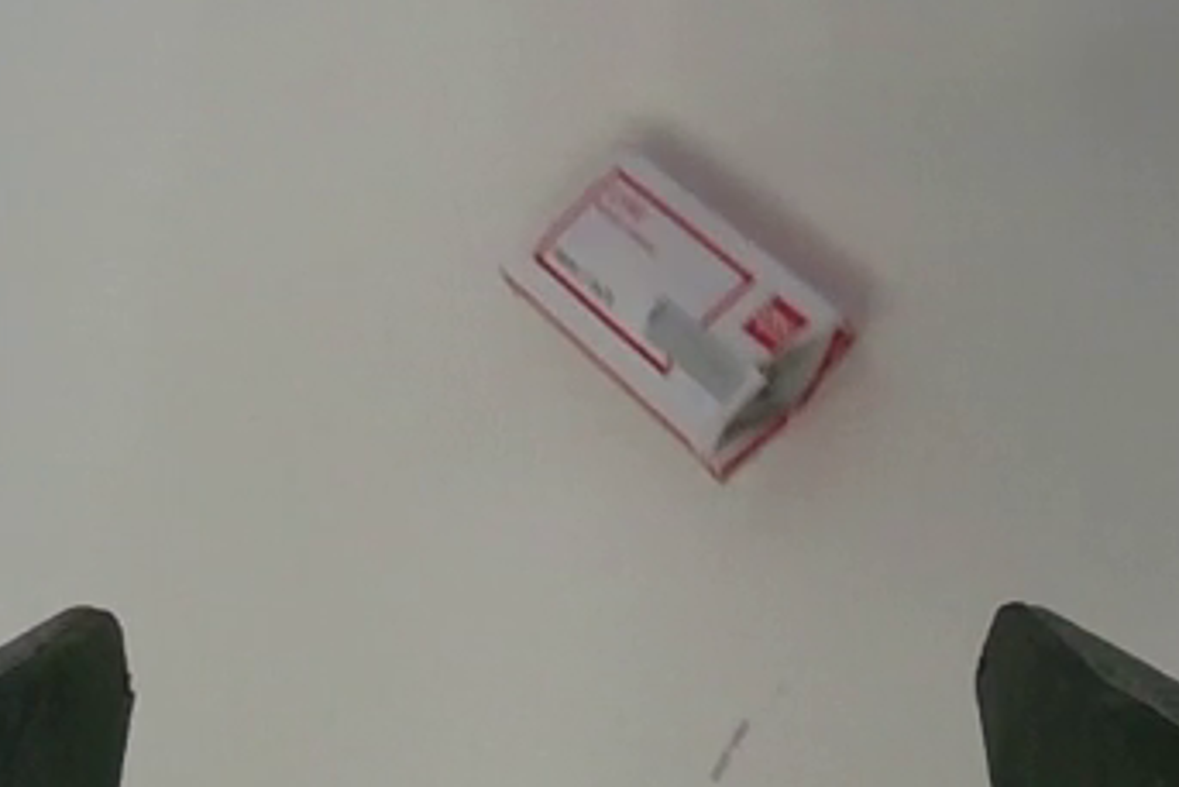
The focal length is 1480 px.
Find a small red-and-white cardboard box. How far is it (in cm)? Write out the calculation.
Location: (692, 317)
Opposite edges: (615, 379), (747, 239)
Size in pixels = √((747 − 615)² + (379 − 239)²) = 192 px
True size ≈ 3.9 cm
Depth = focal length × true size / size in pixels = 1480 × 3.9 / 192 = 30.1 cm
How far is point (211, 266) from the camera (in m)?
0.377
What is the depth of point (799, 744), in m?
0.274
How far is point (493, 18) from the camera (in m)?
0.351
